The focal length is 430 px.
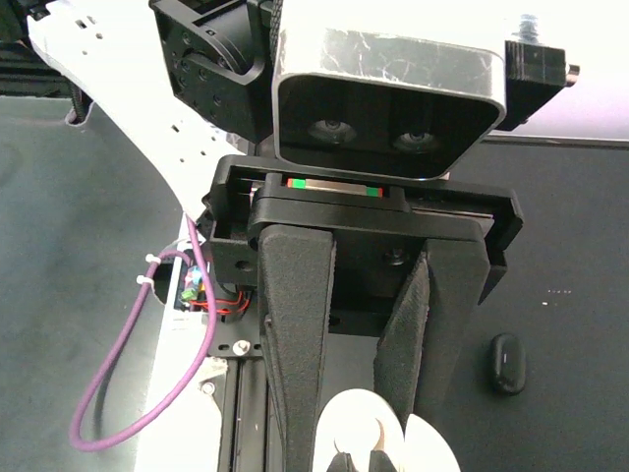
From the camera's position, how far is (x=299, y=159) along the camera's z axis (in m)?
0.102

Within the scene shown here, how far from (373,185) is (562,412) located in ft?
1.391

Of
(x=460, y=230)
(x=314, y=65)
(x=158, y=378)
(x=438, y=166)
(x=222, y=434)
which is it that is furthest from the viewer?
(x=158, y=378)

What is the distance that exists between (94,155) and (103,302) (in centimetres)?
22.3

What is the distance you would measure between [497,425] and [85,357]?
1.361 feet

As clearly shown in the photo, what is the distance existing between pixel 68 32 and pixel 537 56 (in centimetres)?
36.7

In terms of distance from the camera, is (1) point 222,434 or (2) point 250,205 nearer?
(2) point 250,205

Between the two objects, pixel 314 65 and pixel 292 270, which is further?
pixel 292 270

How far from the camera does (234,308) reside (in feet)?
1.495

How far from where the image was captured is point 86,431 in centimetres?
39.6

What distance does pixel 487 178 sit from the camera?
23.74 inches

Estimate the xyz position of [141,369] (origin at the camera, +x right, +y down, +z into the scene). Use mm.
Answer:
(-168, 130, 429)

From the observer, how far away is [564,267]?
1.707ft

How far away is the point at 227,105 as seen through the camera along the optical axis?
8.64 inches

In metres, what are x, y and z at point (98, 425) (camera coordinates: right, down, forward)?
(-0.194, 0.172, 0.399)

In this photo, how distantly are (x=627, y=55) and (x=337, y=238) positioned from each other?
28.39 inches

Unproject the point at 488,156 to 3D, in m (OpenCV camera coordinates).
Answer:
(0.268, -0.121, 0.631)

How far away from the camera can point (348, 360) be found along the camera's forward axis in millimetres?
444

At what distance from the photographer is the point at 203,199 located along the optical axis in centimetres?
35.5

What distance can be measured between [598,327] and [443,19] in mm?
532

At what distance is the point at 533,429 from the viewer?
409 millimetres

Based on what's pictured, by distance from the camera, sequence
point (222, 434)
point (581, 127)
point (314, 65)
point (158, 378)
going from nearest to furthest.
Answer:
point (314, 65) → point (222, 434) → point (158, 378) → point (581, 127)

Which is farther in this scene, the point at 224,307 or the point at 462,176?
the point at 462,176
